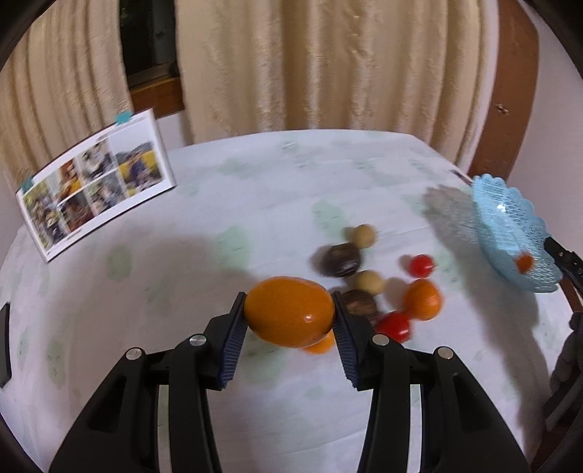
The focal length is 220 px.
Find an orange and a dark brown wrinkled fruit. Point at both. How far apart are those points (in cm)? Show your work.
Orange: pixel (290, 312), depth: about 9.3 cm
Dark brown wrinkled fruit: pixel (341, 261), depth: about 19.8 cm
Difference across the image: about 4.8 cm
Depth difference = 19.8 - 9.3 = 10.5 cm
Straight-line distance = sqrt(difference across the image^2 + depth difference^2) = sqrt(4.8^2 + 10.5^2) = 11.5 cm
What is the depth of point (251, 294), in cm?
10.4
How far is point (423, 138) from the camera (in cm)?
73.3
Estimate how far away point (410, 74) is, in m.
0.53
